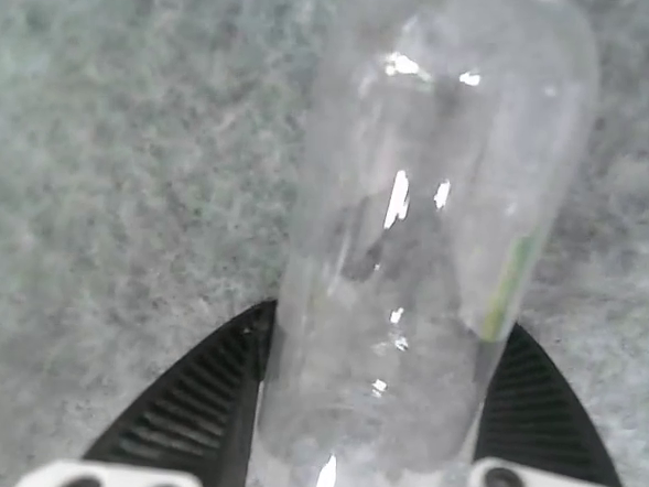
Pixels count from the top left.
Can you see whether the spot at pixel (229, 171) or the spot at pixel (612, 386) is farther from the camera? The spot at pixel (612, 386)
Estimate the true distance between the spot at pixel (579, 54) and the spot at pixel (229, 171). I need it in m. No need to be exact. 0.07 m
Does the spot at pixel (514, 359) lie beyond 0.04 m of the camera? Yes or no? Yes
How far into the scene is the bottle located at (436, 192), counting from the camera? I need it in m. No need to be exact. 0.09 m
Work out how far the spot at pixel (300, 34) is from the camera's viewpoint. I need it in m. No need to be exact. 0.09 m
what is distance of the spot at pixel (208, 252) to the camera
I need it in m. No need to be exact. 0.11 m
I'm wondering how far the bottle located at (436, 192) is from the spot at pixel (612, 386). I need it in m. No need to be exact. 0.08 m
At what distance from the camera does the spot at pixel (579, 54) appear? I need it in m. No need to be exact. 0.09 m
